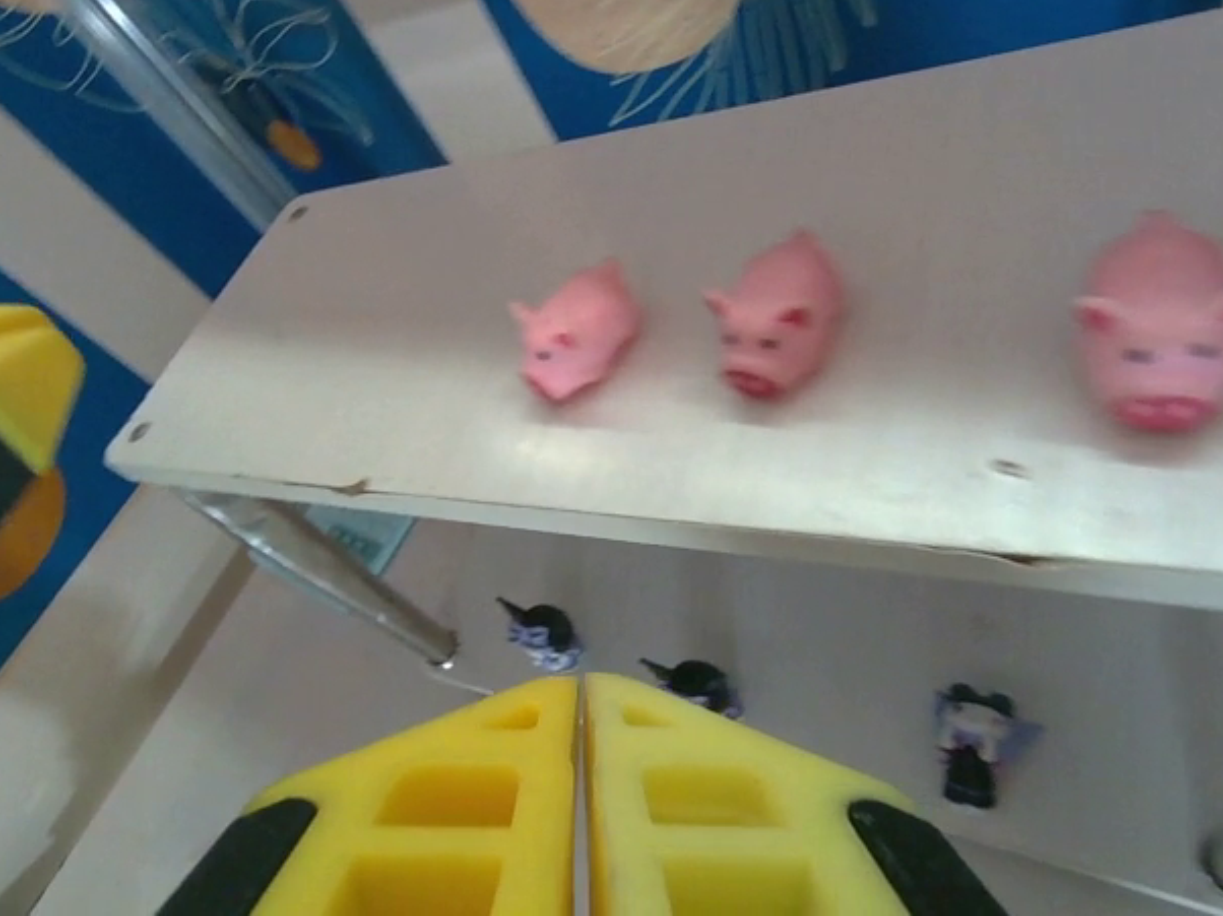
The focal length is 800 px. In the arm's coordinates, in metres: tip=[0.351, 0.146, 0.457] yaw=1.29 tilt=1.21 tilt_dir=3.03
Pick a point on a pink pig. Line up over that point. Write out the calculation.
Pink pig: pixel (1150, 311)
Spot straight below the gripper: (779, 876)
Offset right in the image ≈ 0.102 m
Offset up in the image ≈ 0.093 m
Image right, in the arm's axes = (cos(yaw), sin(yaw)) = (cos(1.29), sin(1.29)) = (0.277, 0.961)
Image up, in the arm's axes = (-sin(yaw), cos(yaw)) = (-0.961, 0.277)
Move = offset right × image right + offset up × image up = 0.102 × (0.277, 0.961) + 0.093 × (-0.961, 0.277) = (-0.061, 0.124) m
New position = tip + move = (0.351, 0.146) + (-0.061, 0.124) = (0.290, 0.270) m
Distance to move = √((-0.061)² + 0.124²) = 0.138 m
Lined up already (within 0.02 m)? 0.138 ≥ 0.02, so no
